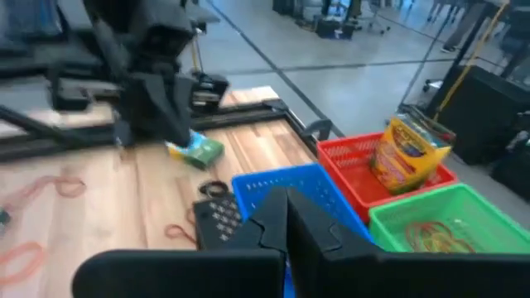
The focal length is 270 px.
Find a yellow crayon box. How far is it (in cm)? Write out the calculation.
Location: (412, 149)
Edge pixels: (382, 183), (432, 121)
Size in pixels = √((432 - 382)² + (183 - 121)²) = 80 px
True size ≈ 10.7 cm
Depth = focal length × true size / size in pixels = 270 × 10.7 / 80 = 36.1 cm
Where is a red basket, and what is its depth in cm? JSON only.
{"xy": [344, 153], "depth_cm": 38.9}
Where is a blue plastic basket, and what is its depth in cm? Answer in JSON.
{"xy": [306, 177], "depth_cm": 33.0}
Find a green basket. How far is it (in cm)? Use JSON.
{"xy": [451, 205], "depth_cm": 33.9}
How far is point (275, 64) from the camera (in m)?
3.192
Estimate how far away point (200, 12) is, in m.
0.960
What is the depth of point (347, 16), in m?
4.336
